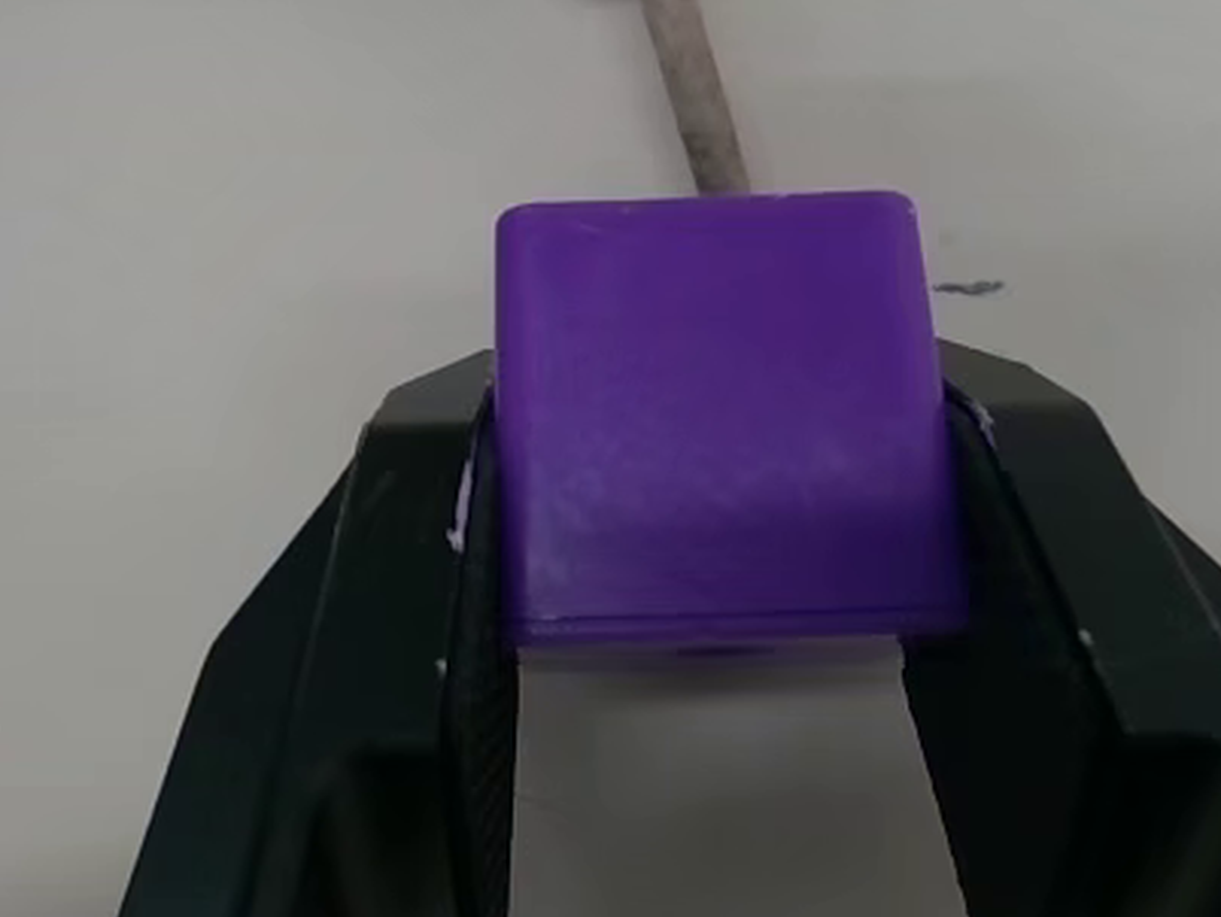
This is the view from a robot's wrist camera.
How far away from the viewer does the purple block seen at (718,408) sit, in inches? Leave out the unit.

3.0

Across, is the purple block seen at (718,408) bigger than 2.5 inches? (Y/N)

N.

